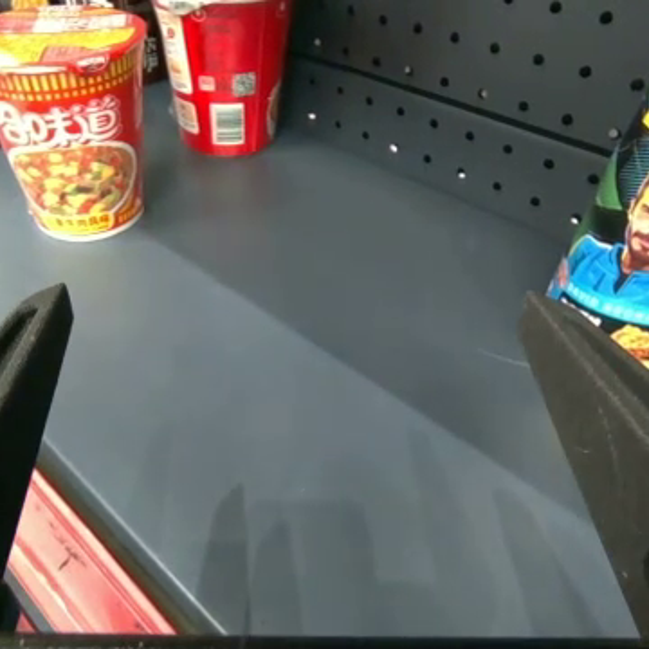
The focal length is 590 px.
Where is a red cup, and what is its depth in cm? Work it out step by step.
Pixel: (222, 73)
Edges: (170, 78), (282, 78)
Size in the image = 282 - 170 = 112 px
Real size ≈ 7.4 cm
Depth = focal length · real size / size in the image = 590 · 7.4 / 112 = 39.0 cm
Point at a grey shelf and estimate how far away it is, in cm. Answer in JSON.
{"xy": [278, 325], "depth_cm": 28.6}
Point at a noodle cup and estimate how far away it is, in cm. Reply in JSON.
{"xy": [67, 118], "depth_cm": 28.3}
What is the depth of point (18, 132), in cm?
29.1
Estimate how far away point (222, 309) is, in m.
0.29
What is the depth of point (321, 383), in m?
0.26
